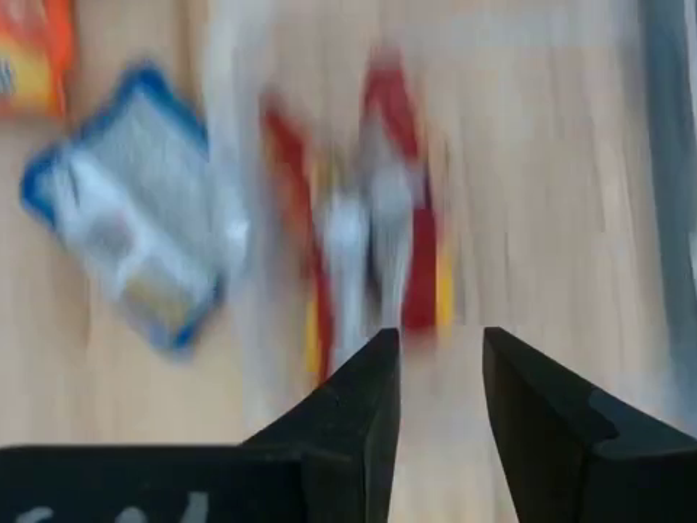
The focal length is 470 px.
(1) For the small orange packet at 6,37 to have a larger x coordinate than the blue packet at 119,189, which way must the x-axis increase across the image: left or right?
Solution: Left
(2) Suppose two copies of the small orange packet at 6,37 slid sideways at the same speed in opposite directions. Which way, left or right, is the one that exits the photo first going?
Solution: Left
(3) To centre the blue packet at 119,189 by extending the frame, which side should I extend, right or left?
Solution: Left
